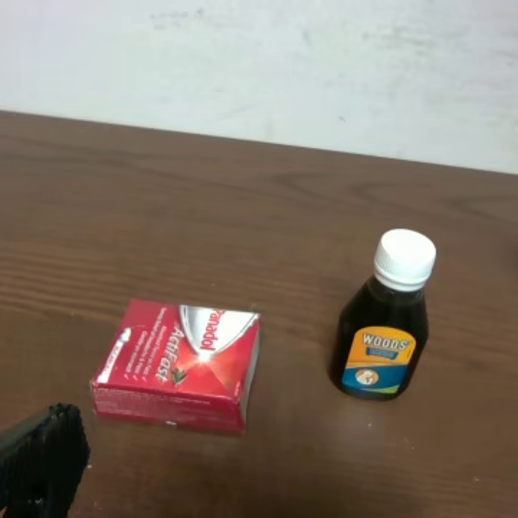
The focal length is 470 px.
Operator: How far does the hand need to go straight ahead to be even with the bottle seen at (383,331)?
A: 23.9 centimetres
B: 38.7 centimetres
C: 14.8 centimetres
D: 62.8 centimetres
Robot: C: 14.8 centimetres
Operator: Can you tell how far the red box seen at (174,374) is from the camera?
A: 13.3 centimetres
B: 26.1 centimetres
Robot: B: 26.1 centimetres
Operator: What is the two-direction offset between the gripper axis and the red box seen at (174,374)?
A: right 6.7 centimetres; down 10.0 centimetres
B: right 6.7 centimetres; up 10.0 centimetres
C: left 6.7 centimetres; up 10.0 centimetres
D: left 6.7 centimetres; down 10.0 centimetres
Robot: D: left 6.7 centimetres; down 10.0 centimetres
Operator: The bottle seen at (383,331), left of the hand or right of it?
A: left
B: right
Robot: B: right
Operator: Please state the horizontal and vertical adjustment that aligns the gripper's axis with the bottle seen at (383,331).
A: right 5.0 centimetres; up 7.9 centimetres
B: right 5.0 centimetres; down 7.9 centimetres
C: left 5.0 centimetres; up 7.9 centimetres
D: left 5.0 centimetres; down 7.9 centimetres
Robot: B: right 5.0 centimetres; down 7.9 centimetres
